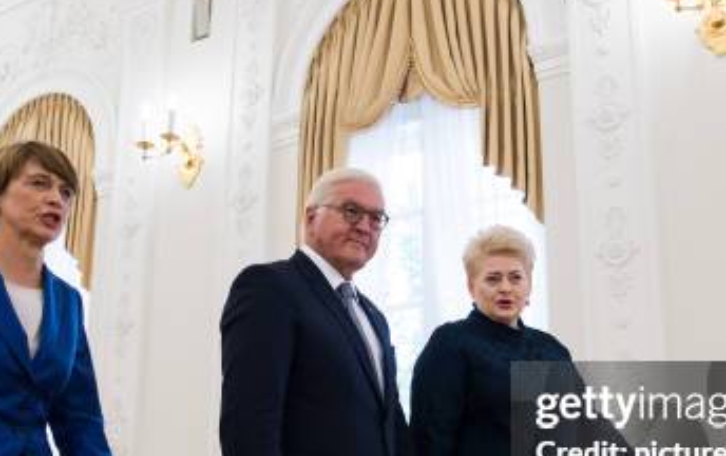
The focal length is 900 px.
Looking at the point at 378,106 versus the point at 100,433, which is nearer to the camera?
the point at 100,433

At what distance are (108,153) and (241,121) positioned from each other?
133cm

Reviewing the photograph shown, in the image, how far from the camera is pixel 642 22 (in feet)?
14.4

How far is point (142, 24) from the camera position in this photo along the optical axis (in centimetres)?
661

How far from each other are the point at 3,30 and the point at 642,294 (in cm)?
605

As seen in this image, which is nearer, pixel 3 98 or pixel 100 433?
pixel 100 433

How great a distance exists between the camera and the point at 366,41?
17.7 feet

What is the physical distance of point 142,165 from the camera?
20.6 feet

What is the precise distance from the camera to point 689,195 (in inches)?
160

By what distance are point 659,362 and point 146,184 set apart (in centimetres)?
371

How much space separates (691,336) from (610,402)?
46 cm

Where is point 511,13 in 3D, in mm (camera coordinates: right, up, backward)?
(798, 1142, -4882)

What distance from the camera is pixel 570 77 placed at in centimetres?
452

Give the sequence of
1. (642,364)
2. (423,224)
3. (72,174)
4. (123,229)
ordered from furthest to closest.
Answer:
1. (123,229)
2. (423,224)
3. (642,364)
4. (72,174)

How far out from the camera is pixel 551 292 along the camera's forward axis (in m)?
4.38

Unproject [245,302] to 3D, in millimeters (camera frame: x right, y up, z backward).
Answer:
(-219, -141, -1690)

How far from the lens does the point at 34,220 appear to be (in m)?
1.78

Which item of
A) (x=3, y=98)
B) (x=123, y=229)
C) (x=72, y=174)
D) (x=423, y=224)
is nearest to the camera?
(x=72, y=174)

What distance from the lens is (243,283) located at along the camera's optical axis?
172 centimetres

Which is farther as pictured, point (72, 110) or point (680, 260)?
point (72, 110)

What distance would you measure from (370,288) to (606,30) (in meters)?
1.86

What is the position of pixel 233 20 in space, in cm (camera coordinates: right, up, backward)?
(-86, 137, -611)

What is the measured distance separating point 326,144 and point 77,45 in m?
2.80
